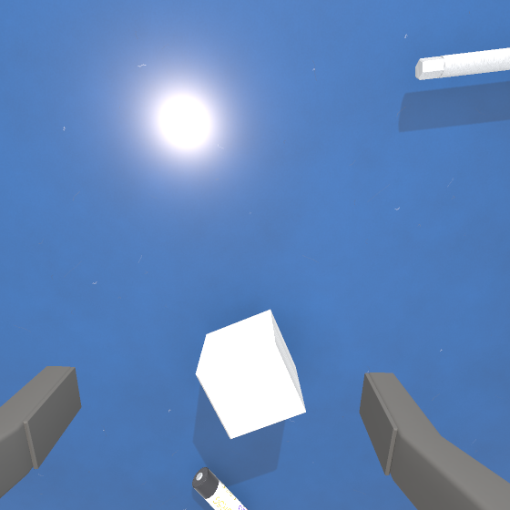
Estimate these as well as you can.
L/R of the battery near (x=215, y=491) w.r.t. gripper: left
the surface at (x=277, y=9) lateral position vs fingertips: right by 2 cm
end effector tip to the cube near (x=249, y=375) distance: 5 cm
the surface at (x=421, y=269) ahead of fingertips along the gripper's pointing direction: 9 cm
fingertip centering move for the surface at (x=300, y=226): right by 4 cm, up by 4 cm
